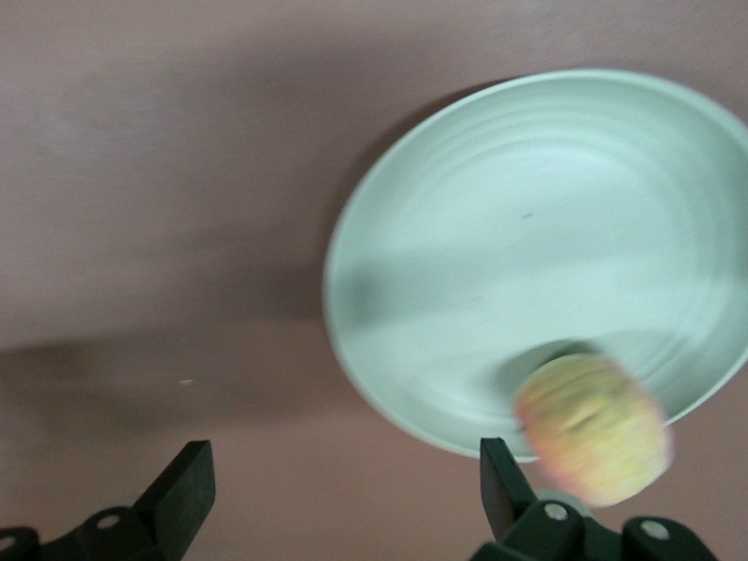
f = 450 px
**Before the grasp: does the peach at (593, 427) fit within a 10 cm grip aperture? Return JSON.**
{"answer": true}

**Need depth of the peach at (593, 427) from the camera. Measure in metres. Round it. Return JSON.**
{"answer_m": 0.23}

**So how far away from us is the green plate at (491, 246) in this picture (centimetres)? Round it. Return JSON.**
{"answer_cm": 24}

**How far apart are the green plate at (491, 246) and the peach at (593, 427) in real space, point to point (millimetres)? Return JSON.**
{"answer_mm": 106}

